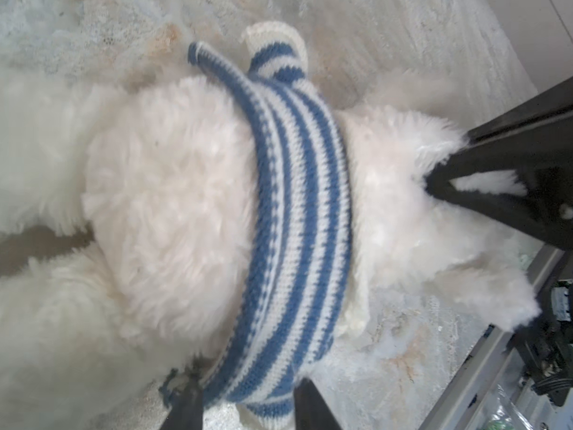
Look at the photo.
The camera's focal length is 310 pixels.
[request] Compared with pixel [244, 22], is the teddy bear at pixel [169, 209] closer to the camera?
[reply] Yes
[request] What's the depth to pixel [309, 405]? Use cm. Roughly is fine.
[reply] 8 centimeters
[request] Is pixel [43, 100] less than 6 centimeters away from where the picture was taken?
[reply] No
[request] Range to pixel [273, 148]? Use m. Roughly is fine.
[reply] 0.11 meters
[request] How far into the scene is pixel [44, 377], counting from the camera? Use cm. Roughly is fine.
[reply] 10 centimeters
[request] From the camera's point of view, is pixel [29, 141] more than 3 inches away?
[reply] Yes
